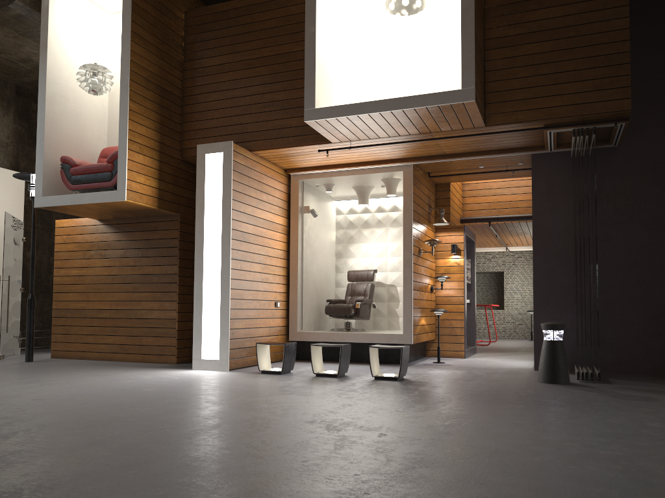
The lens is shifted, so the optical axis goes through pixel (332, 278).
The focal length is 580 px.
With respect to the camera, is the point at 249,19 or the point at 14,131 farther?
the point at 14,131

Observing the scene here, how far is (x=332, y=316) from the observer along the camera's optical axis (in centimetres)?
985

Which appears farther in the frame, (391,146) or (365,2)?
(365,2)

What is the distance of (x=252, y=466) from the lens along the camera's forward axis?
9.76ft

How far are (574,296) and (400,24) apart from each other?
178 inches

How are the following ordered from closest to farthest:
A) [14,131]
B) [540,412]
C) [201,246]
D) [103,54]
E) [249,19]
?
[540,412]
[201,246]
[249,19]
[103,54]
[14,131]

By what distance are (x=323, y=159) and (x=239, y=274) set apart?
86.3 inches

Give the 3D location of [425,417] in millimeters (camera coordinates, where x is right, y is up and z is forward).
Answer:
(707, -1067, 4391)

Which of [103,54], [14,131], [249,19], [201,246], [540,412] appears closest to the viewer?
[540,412]

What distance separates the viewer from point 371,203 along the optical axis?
417 inches

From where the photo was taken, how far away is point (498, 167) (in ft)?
29.5

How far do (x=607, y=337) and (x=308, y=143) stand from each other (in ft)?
15.7

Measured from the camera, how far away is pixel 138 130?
7749mm

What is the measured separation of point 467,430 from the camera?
3.90 meters

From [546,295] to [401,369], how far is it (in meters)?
2.67

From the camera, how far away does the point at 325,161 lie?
8681 mm

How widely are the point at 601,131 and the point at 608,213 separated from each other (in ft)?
3.80

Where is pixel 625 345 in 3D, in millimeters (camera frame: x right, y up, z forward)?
(3853, -900, 7576)

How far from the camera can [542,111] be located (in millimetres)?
6775

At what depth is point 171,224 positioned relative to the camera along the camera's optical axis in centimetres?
862

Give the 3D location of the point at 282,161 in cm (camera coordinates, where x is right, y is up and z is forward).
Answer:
(-75, 177, 870)

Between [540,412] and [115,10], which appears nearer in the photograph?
[540,412]

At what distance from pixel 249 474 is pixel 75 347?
24.0 feet
